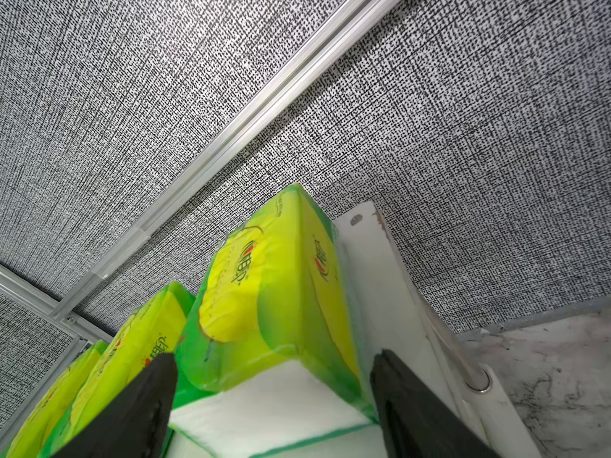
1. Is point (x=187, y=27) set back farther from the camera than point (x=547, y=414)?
No
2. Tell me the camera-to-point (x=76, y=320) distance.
61.0 cm
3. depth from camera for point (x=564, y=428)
34.4 cm
